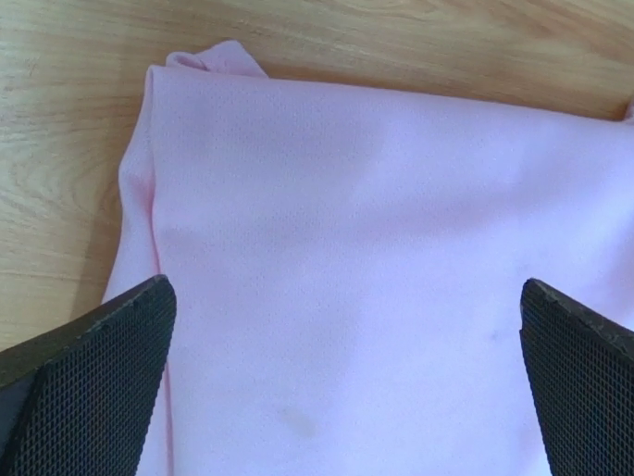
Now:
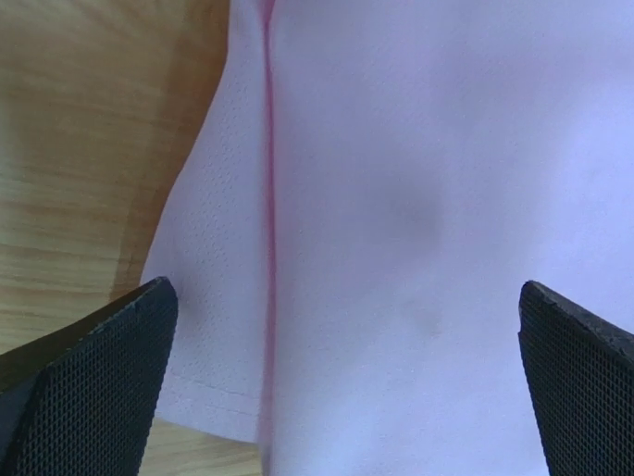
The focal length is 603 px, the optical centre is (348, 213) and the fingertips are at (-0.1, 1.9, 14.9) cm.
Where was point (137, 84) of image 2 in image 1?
[63, 255]
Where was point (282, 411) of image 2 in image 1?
out of view
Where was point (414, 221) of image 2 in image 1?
[283, 347]
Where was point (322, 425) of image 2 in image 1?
out of view
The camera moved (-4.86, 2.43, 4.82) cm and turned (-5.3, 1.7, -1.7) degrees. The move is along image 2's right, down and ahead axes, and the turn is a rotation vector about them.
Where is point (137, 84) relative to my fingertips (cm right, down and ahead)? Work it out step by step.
In image 1: (63, 255)
Lens distortion: small
Corrected for the turn = (63, 255) rotated by (5.3, -1.7, 1.7) degrees = (41, 191)
Shift in y = 191 - 84 = 107 px
Pixels from centre = 191 - 213 = -22 px
Depth = (focal length · move down - pixels from centre · move ahead) / shift = (603 · 2.43 - (-22) · 4.82) / 107 = (1465.29 - (-106.04)) / 107 = 1571.33 / 107 = 14.7 cm
Right of the camera = (x - centre x) · depth / focal length = (137 - 348) · 14.7 / 603 = -5.1 cm
Down from the camera = (y - centre y) · depth / focal length = (84 - 213) · 14.7 / 603 = -3.1 cm
Offset = (right, down, depth) - fingertips = (-5.1, -3.1, 14.7) - (-0.1, 1.9, 14.9) = (-5.0, -5.0, -0.2) cm
Would the fingertips close on that exact spot? no
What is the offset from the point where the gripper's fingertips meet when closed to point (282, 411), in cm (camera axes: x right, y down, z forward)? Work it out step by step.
In image 1: out of view, so can't triangulate
Estimated depth ≈ 17.5 cm
Right of the camera = (x - centre x) · depth / focal length = (282 - 348) · 17.5 / 603 = -1.9 cm
Down from the camera = (y - centre y) · depth / focal length = (411 - 213) · 17.5 / 603 = 5.7 cm
Offset = (right, down, depth) - fingertips = (-1.9, 5.7, 17.5) - (-0.1, 1.9, 14.9) = (-1.8, 3.8, 2.6) cm
Would the fingertips close on that exact spot? no
